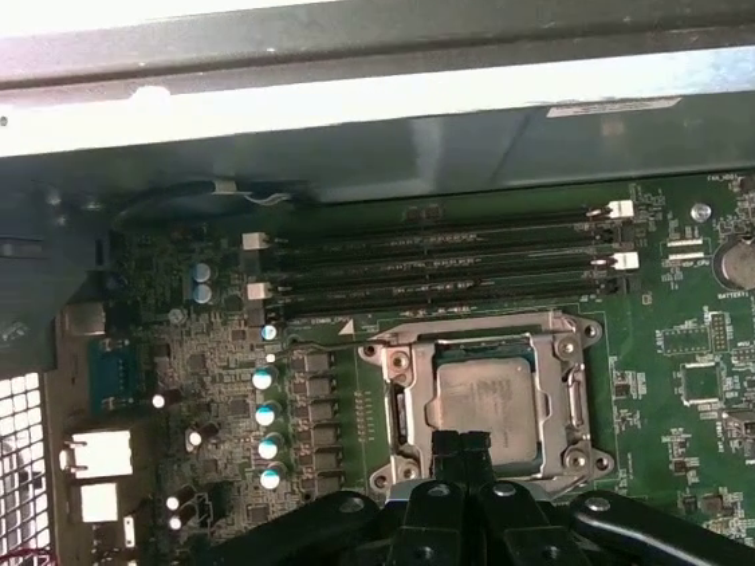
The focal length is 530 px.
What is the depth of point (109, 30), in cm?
7.9
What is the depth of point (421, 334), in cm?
22.5
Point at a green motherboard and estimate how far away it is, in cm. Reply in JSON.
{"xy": [673, 280], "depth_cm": 22.6}
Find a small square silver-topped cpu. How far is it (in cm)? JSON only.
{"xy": [483, 394], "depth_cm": 21.7}
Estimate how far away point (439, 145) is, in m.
0.154
